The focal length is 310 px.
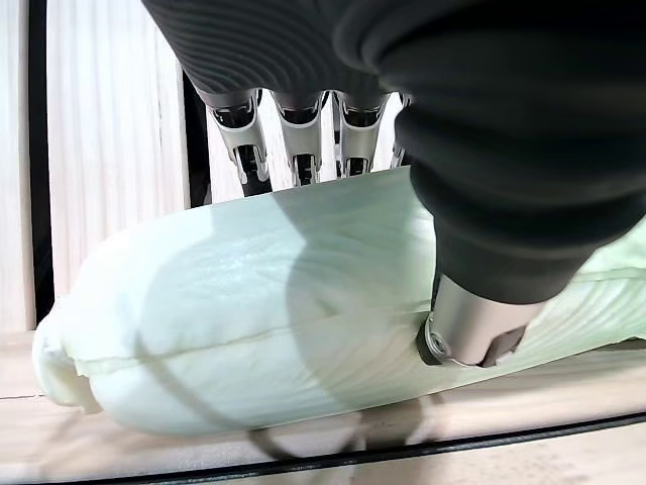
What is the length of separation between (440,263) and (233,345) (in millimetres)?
52

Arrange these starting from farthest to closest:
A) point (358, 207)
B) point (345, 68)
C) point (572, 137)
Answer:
point (358, 207) > point (345, 68) > point (572, 137)

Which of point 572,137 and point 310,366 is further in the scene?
point 310,366

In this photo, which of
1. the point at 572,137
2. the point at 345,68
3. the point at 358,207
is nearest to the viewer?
the point at 572,137

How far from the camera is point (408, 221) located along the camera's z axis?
0.092 metres

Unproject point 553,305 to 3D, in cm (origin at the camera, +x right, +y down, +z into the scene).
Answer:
(7.0, 1.4, 9.9)

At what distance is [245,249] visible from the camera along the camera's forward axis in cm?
9.0

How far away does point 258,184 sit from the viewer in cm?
15.6

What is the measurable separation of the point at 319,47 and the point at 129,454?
0.112 meters

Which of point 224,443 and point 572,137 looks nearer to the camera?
point 572,137

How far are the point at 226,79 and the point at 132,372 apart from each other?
7.4cm

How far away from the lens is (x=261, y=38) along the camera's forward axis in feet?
0.207

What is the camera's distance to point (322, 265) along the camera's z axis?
90mm

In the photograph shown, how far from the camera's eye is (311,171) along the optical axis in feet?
0.512

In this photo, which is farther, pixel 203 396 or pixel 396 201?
pixel 396 201

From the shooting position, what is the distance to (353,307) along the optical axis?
0.085 m

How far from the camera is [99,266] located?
0.090 m

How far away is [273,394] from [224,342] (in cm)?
1.8

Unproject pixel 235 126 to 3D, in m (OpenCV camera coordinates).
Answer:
(-0.035, -0.049, 0.117)

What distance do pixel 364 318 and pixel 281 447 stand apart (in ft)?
0.144

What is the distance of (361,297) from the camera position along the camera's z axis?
86 millimetres

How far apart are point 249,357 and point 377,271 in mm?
41

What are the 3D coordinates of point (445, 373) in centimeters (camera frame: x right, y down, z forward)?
(3.4, 3.3, 9.4)
